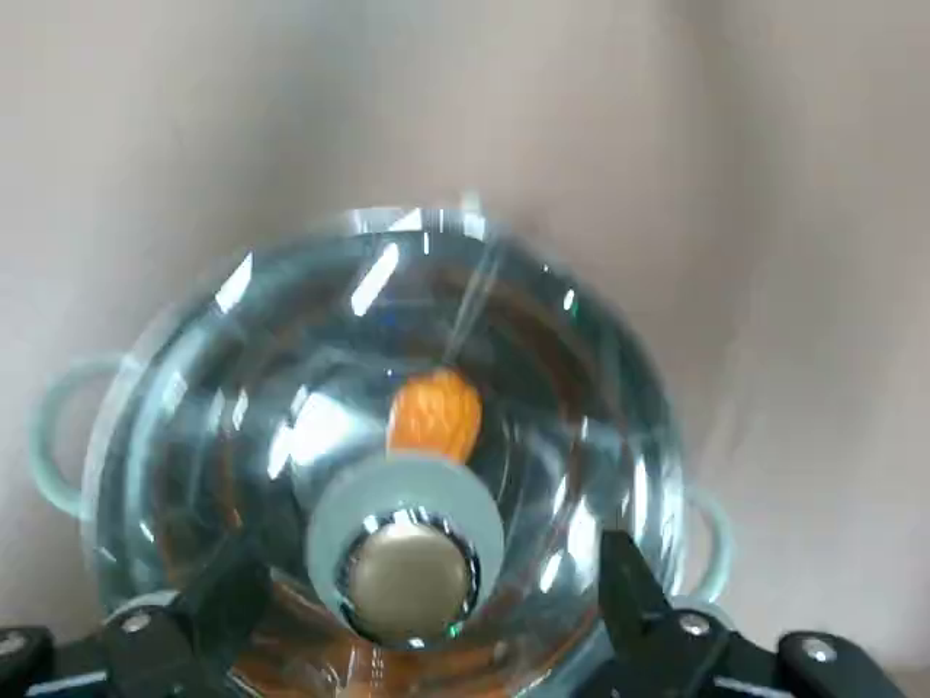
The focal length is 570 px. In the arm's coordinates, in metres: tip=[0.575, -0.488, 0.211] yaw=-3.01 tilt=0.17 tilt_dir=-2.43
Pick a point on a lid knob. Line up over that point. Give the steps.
Lid knob: at (406, 578)
Spot straight below the gripper: (433, 519)
Offset right in the picture ~ -0.008 m
Offset up in the picture ~ -0.017 m
Picture right, in the arm's axes = (cos(yaw), sin(yaw)) = (cos(-3.01), sin(-3.01)) = (-0.991, -0.131)
Picture up, in the arm's axes = (-sin(yaw), cos(yaw)) = (0.131, -0.991)
Move = offset right * picture right + offset up * picture up = -0.008 * (-0.991, -0.131) + (-0.017) * (0.131, -0.991) = (0.006, 0.018) m
New position = tip + move = (0.575, -0.488) + (0.006, 0.018) = (0.581, -0.470) m
Length of the move = sqrt(0.006**2 + 0.018**2) = 0.019 m
Lined up before moving (within 0.02 m)? 0.019 < 0.02, so yes
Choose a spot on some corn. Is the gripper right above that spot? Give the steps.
Corn: at (430, 412)
Spot straight below the gripper: (433, 519)
Offset right in the picture ~ 0.006 m
Offset up in the picture ~ 0.019 m
Picture right, in the arm's axes = (cos(yaw), sin(yaw)) = (cos(-3.01), sin(-3.01)) = (-0.991, -0.131)
Picture up, in the arm's axes = (-sin(yaw), cos(yaw)) = (0.131, -0.991)
Move = offset right * picture right + offset up * picture up = 0.006 * (-0.991, -0.131) + 0.019 * (0.131, -0.991) = (-0.003, -0.020) m
New position = tip + move = (0.575, -0.488) + (-0.003, -0.020) = (0.572, -0.508) m
Length of the move = sqrt((-0.003)**2 + (-0.020)**2) = 0.02022 m
Lined up (within 0.02 m)? 0.02022 >= 0.02, so no
